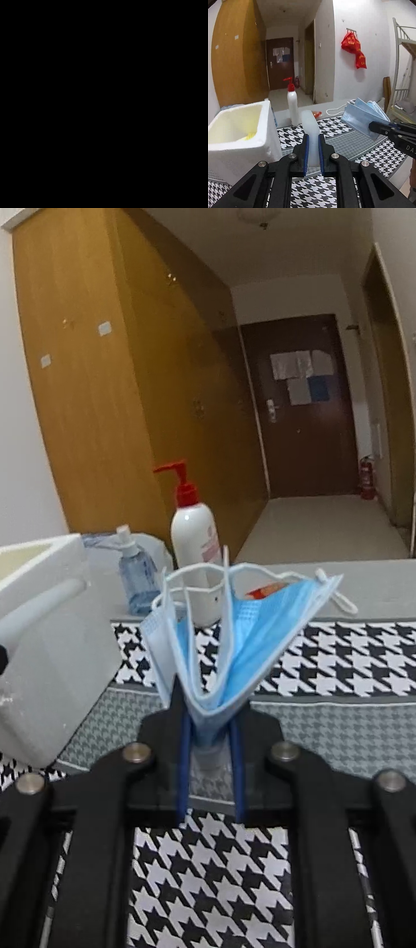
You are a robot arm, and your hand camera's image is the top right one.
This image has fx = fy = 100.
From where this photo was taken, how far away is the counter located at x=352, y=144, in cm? Roughly 30.4cm from the viewpoint.
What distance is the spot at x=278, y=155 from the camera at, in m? 0.185m or so.
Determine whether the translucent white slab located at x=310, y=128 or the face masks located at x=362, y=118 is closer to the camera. Looks like the translucent white slab.
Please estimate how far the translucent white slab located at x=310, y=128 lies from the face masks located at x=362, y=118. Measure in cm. It's about 10.1cm.
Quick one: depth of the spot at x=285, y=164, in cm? The depth is 6.5cm.
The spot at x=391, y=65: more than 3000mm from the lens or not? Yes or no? No.
